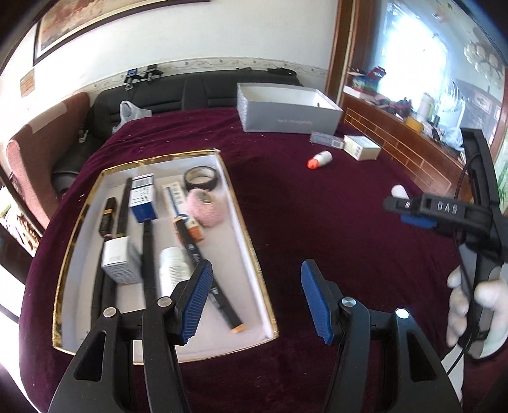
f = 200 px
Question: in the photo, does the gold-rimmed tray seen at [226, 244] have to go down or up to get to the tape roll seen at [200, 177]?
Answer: up

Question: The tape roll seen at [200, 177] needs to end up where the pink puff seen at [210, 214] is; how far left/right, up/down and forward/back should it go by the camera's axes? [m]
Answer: 0.040 right, 0.066 down and 0.086 back

